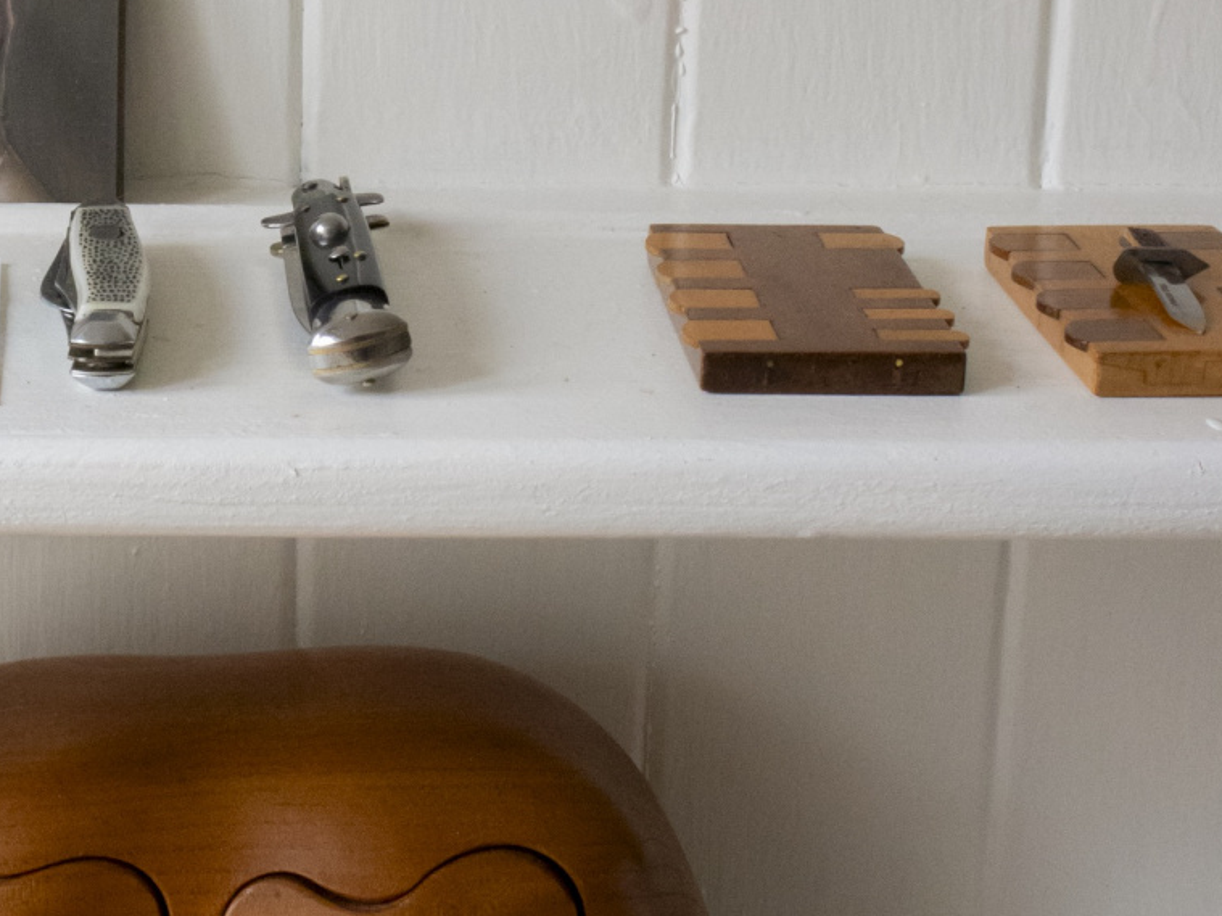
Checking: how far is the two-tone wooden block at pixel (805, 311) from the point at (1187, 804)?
274 millimetres

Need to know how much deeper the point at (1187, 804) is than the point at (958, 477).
230 millimetres

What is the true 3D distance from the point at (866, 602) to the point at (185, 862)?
249 millimetres

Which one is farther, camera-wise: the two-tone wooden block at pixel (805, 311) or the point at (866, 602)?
The point at (866, 602)

